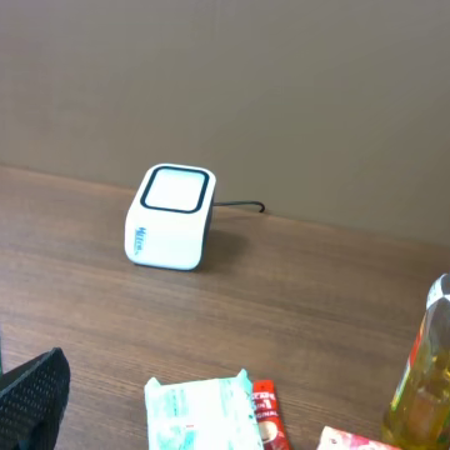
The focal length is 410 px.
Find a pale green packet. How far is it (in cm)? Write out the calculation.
Position in the image: (200, 413)
Endpoints: (148, 418), (252, 409)
Size in pixels = √((252 − 148)² + (418 − 409)²) = 104 px
Actual size ≈ 6.8 cm
Distance from the camera = focal length × actual size ÷ size in pixels = 410 × 6.8 ÷ 104 = 26.8 cm
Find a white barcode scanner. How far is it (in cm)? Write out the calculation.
Position in the image: (166, 224)
Endpoints: (129, 210), (208, 222)
Size in pixels = √((208 − 129)² + (222 − 210)²) = 80 px
Actual size ≈ 9.1 cm
Distance from the camera = focal length × actual size ÷ size in pixels = 410 × 9.1 ÷ 80 = 46.6 cm
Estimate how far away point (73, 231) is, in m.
0.52
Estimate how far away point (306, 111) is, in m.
0.57
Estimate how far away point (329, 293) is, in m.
0.47
